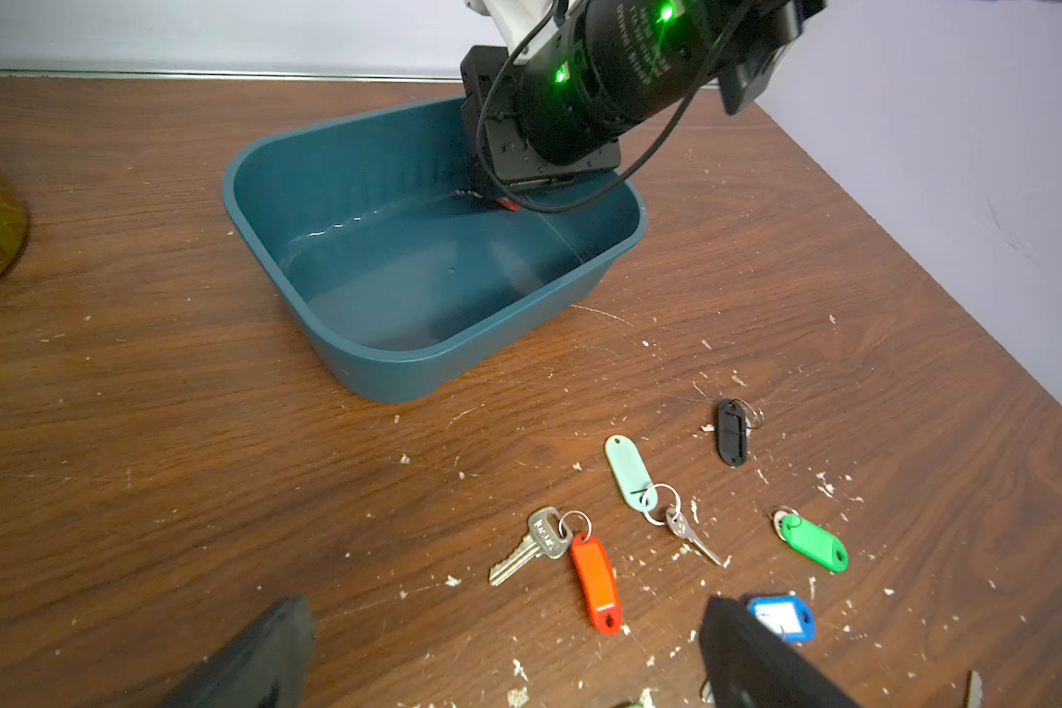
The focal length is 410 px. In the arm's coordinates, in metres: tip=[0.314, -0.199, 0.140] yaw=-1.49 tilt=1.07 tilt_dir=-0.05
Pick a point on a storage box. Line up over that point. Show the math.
Storage box: pixel (419, 364)
Where the gripper would land: (434, 634)
Gap right in the picture ≈ -0.023 m
Gap up in the picture ≈ 0.100 m
Picture right, in the arm's axes = (cos(yaw), sin(yaw)) = (cos(-1.49), sin(-1.49)) = (0.081, -0.997)
Picture up, in the arm's axes = (-sin(yaw), cos(yaw)) = (0.997, 0.081)
Move = gap right × picture right + gap up × picture up = -0.023 × (0.081, -0.997) + 0.100 × (0.997, 0.081) = (0.098, 0.031) m
New position = tip + move = (0.314, -0.199) + (0.098, 0.031) = (0.412, -0.168) m
Length of the move = √(0.098² + 0.031²) = 0.103 m
Already lined up (within 0.02 m)? 0.103 ≥ 0.02, so no
